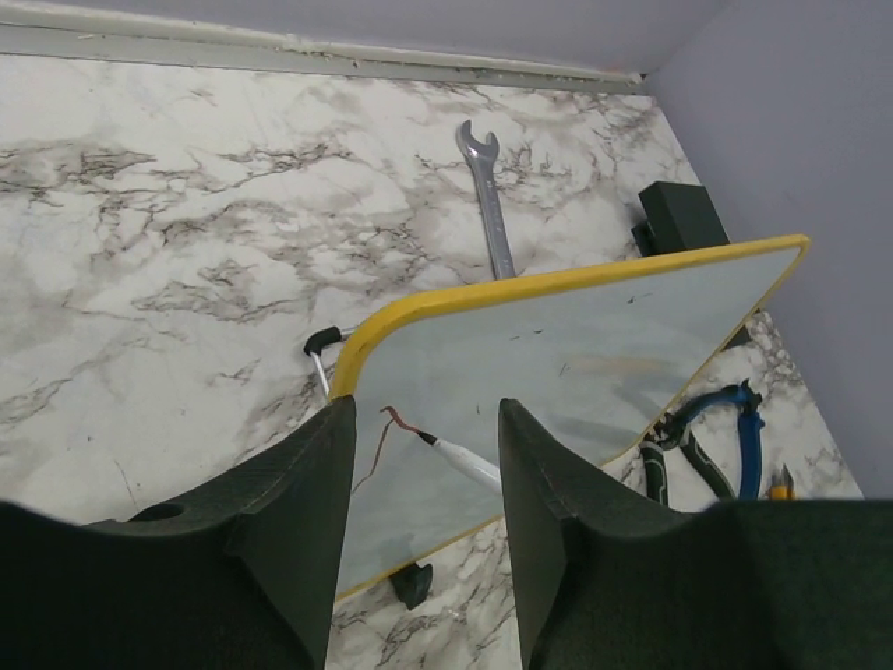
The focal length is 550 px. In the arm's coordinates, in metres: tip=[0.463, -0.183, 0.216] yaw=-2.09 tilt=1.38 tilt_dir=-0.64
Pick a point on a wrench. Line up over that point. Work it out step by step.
Wrench: pixel (479, 154)
Where the gripper would land: (376, 440)
Error right in the picture: about 0.144 m
Error up in the picture: about 0.329 m
Picture right, in the arm's axes = (cos(yaw), sin(yaw)) = (cos(-2.09), sin(-2.09)) = (-0.496, -0.868)
Picture up, in the arm's axes = (-sin(yaw), cos(yaw)) = (0.868, -0.496)
Move = error right * picture right + error up * picture up = 0.144 * (-0.496, -0.868) + 0.329 * (0.868, -0.496) = (0.214, -0.288) m
New position = tip + move = (0.463, -0.183) + (0.214, -0.288) = (0.677, -0.471) m
Distance to move = sqrt(0.214^2 + (-0.288)^2) = 0.359 m
Already lined up (within 0.02 m)? 0.359 >= 0.02, so no
